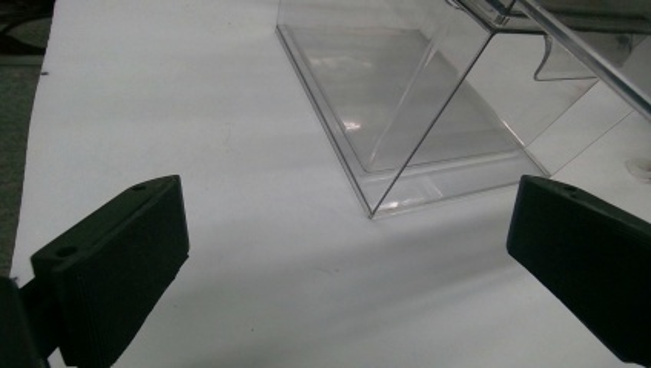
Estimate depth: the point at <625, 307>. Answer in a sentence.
Its depth is about 62 millimetres.

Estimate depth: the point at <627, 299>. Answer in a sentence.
Its depth is about 62 millimetres.

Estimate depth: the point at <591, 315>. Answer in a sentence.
Its depth is about 69 millimetres.

